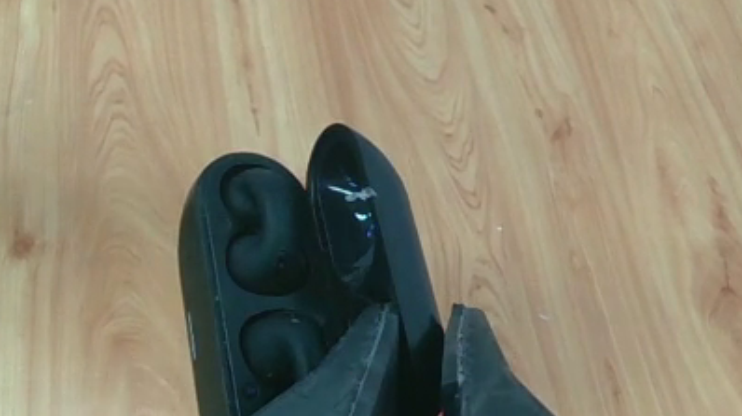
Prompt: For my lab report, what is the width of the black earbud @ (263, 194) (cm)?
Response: ~1.2 centimetres.

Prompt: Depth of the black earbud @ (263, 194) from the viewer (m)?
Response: ~0.152 metres.

